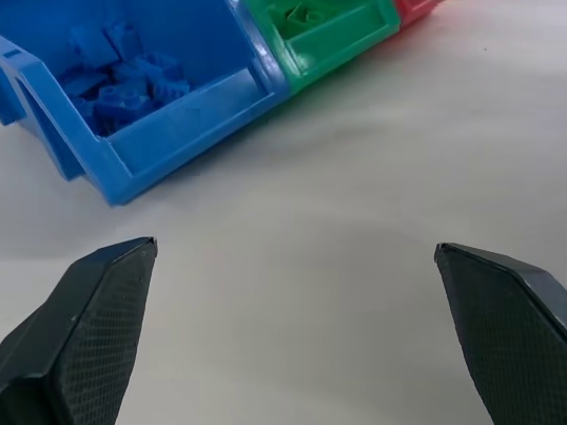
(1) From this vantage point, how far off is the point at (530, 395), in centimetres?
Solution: 6.8 cm
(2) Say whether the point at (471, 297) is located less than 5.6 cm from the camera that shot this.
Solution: No
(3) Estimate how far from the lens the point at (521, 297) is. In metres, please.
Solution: 0.071 m
